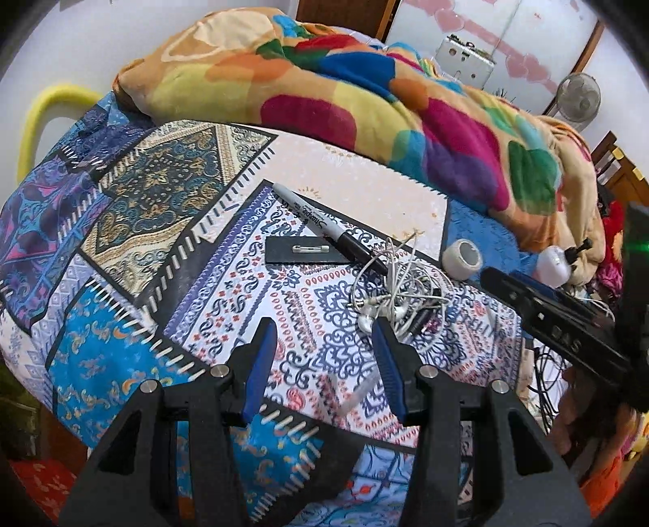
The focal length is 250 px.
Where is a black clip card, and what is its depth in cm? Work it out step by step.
Location: (282, 249)
Edges: (265, 250), (338, 250)
Size in the image = 338 - 265 = 73 px
Real size ~ 6.2 cm
Distance = focal length * real size / size in the image = 250 * 6.2 / 73 = 21.2 cm
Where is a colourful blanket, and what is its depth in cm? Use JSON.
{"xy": [255, 66], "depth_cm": 29.2}
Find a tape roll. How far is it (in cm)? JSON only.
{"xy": [460, 258], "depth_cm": 20.8}
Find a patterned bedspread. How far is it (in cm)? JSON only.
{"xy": [134, 271], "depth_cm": 17.2}
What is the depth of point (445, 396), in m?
0.062
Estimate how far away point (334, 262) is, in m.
0.209
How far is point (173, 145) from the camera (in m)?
0.252
